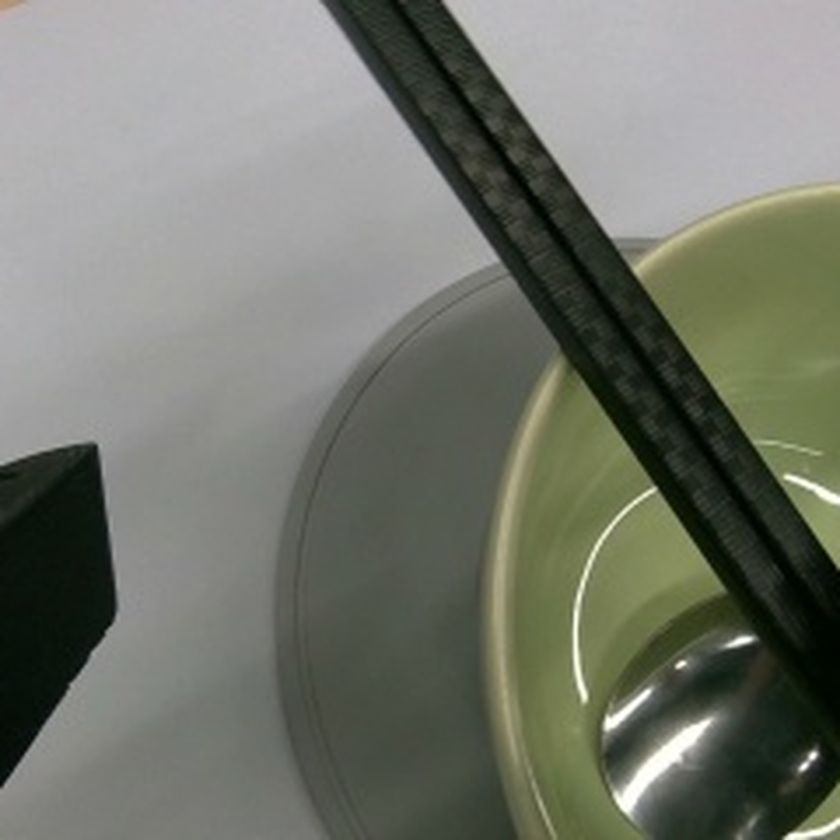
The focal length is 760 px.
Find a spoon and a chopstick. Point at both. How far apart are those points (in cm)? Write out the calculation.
Spoon: pixel (722, 768), depth ≈ 11.4 cm
Chopstick: pixel (624, 348), depth ≈ 8.9 cm
Gap in the image plane ≈ 6.5 cm
Depth gap = 11.4 - 8.9 = 2.5 cm
Straight-line distance = sqrt(gap in the image plane^2 + depth gap^2) = sqrt(6.5^2 + 2.5^2) = 7.0 cm
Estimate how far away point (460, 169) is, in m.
0.09
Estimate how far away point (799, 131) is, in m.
0.20
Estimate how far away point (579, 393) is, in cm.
10.3
